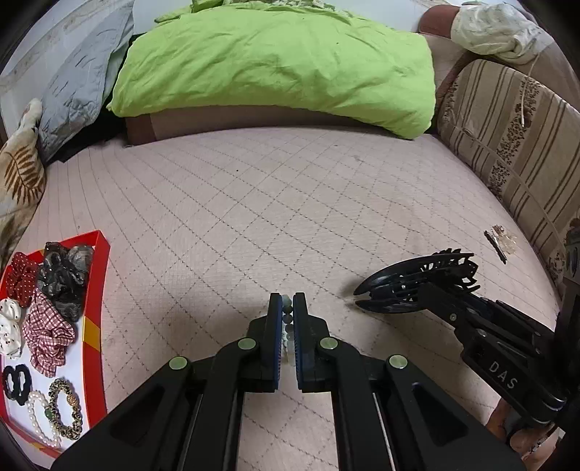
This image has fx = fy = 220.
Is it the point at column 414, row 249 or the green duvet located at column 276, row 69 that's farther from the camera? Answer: The green duvet located at column 276, row 69
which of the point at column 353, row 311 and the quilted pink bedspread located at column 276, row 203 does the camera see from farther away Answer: The quilted pink bedspread located at column 276, row 203
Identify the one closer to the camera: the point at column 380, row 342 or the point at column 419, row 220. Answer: The point at column 380, row 342
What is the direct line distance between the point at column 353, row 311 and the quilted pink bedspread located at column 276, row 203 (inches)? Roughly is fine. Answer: About 6 inches
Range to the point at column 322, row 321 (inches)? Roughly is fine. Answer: About 4 inches
